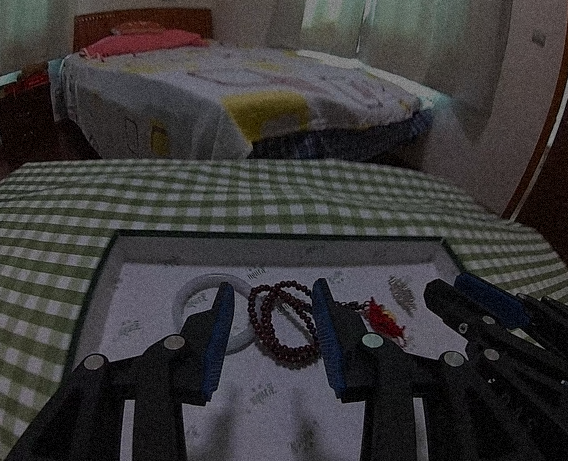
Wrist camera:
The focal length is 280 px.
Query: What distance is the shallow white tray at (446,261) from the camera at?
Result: 0.26 m
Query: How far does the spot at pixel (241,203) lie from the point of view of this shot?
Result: 0.31 m
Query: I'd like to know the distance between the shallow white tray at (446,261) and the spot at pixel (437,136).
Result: 1.52 m
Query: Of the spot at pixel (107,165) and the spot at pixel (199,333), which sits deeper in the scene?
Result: The spot at pixel (107,165)
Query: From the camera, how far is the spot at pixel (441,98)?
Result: 1.31 m
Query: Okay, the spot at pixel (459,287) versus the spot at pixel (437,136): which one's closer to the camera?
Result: The spot at pixel (459,287)
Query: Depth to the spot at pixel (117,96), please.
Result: 0.67 m
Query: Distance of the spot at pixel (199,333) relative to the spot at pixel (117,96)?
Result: 0.89 m
